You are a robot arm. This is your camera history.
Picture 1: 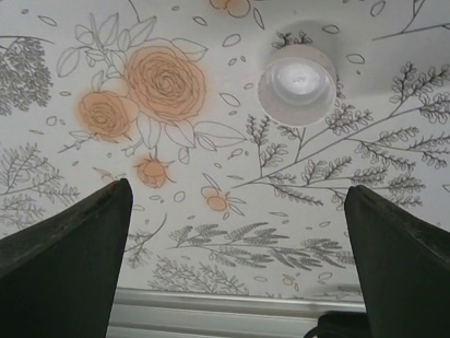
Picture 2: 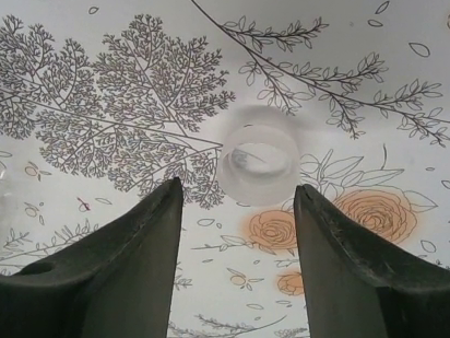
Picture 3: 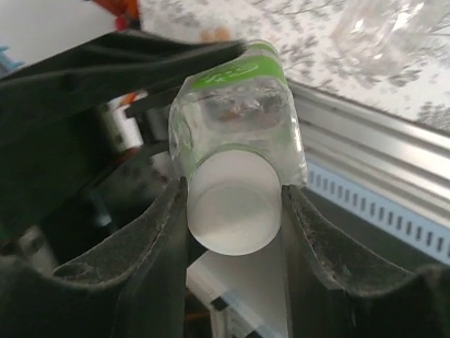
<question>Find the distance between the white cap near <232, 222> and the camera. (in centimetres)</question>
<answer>14.1</answer>
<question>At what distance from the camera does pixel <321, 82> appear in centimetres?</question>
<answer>45.0</answer>
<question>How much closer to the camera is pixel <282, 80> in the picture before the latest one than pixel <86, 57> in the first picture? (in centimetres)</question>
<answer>4.5</answer>
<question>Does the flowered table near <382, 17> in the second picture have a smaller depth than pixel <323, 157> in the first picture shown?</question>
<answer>yes</answer>
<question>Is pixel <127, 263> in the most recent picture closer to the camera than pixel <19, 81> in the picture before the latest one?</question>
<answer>yes</answer>
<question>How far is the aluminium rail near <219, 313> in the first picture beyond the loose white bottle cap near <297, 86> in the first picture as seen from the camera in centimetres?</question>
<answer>12.8</answer>
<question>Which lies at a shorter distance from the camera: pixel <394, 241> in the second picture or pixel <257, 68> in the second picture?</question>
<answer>pixel <257, 68> in the second picture</answer>
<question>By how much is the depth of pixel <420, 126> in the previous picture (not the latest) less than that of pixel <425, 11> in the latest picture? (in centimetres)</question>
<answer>17.4</answer>
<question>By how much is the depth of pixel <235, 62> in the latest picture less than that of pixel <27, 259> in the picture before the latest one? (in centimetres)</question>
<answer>5.3</answer>
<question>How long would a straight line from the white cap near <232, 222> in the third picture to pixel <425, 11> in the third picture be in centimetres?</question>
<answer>28.5</answer>
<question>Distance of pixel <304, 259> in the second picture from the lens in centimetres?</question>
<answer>12.3</answer>
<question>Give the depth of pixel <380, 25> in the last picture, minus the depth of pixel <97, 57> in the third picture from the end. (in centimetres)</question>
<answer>17.1</answer>
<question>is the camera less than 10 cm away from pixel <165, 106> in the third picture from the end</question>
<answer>no</answer>
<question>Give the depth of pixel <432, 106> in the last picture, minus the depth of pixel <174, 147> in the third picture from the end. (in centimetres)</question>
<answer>14.2</answer>
